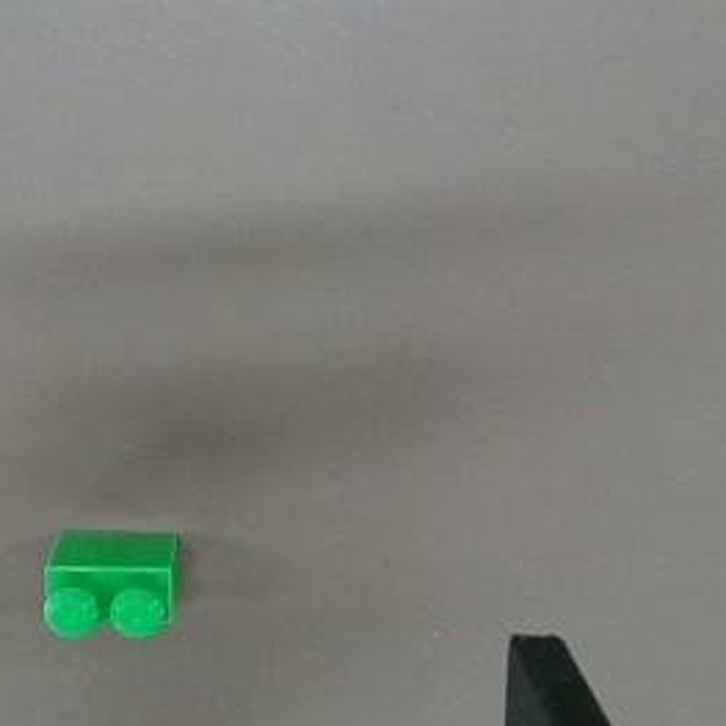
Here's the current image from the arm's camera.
the green brick span across	6.5cm
depth of the green brick	53.3cm
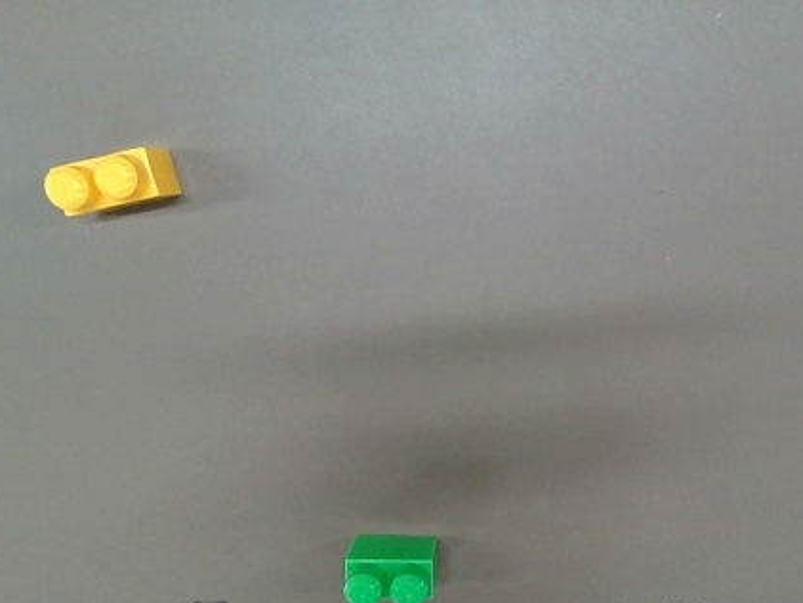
depth of the yellow block	45.3cm
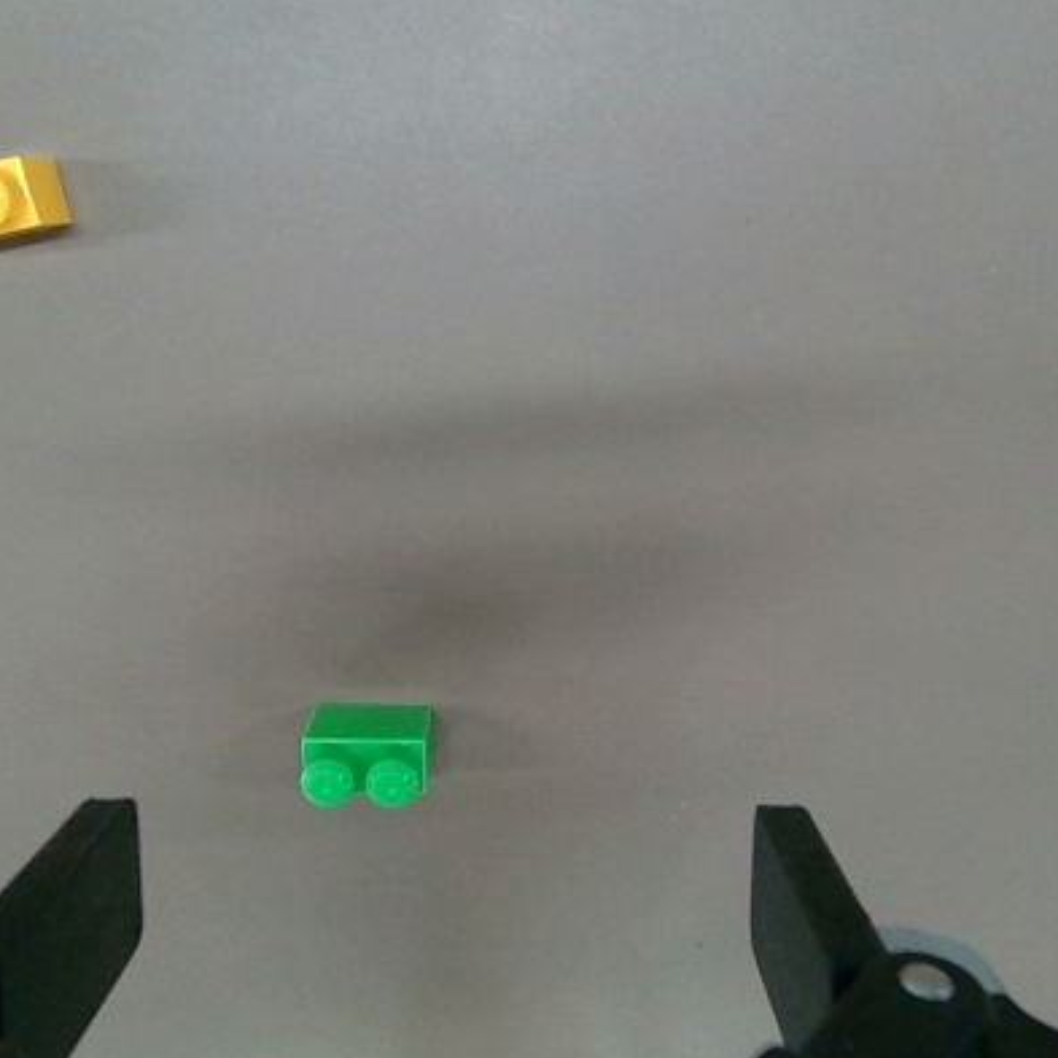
depth of the green brick	53.3cm
